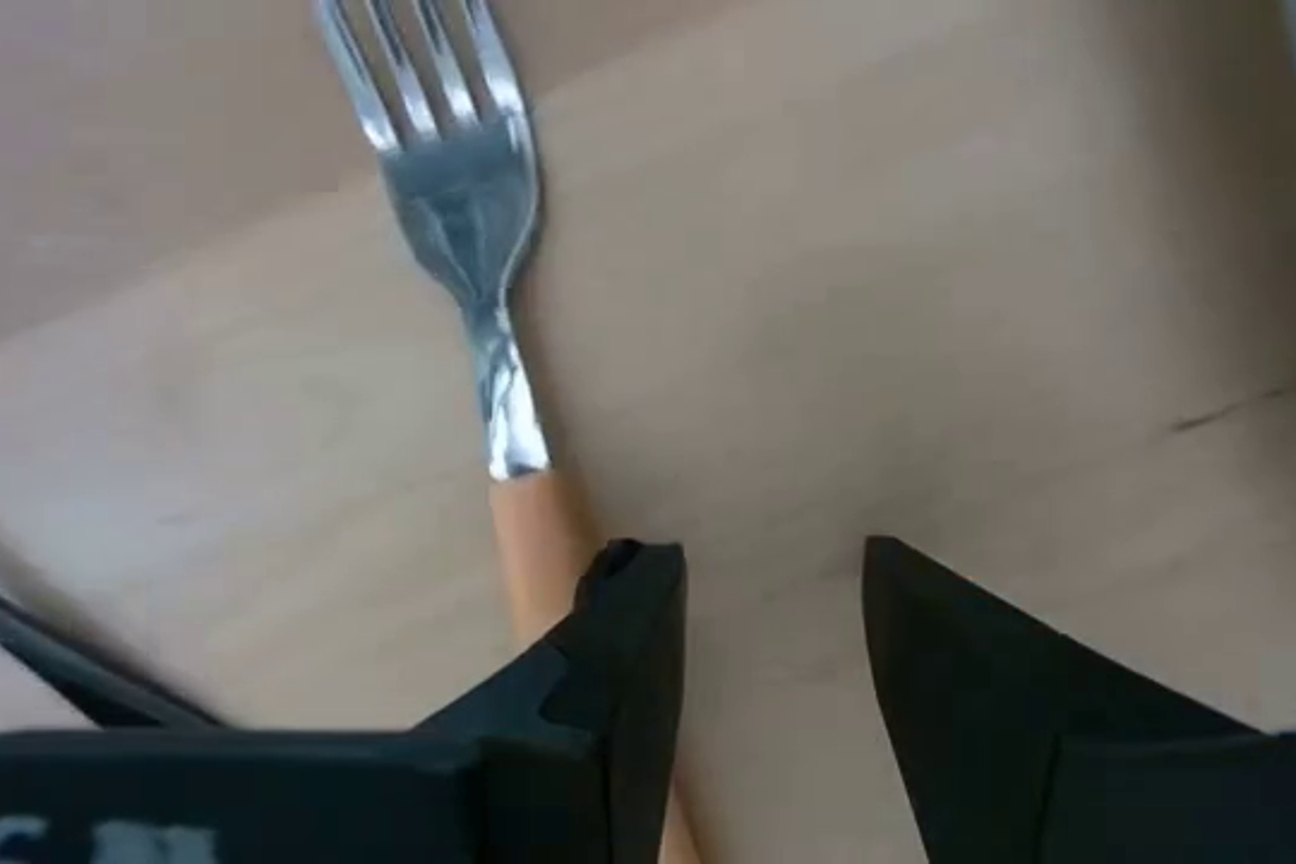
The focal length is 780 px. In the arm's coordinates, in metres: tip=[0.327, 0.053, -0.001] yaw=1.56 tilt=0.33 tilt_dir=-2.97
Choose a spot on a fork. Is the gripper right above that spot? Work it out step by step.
Fork: at (452, 145)
Where the gripper would land: (760, 558)
Gap right in the picture ≈ -0.047 m
Gap up in the picture ≈ 0.064 m
Picture right, in the arm's axes = (cos(yaw), sin(yaw)) = (cos(1.56), sin(1.56)) = (0.011, 1.000)
Picture up, in the arm's axes = (-sin(yaw), cos(yaw)) = (-1.000, 0.011)
Move = gap right × picture right + gap up × picture up = -0.047 × (0.011, 1.000) + 0.064 × (-1.000, 0.011) = (-0.065, -0.046) m
Goal = tip + move = (0.327, 0.053) + (-0.065, -0.046) = (0.262, 0.007) m
Length of the move = √((-0.065)² + (-0.046)²) = 0.080 m
Lined up (within 0.02 m)? 0.080 ≥ 0.02, so no
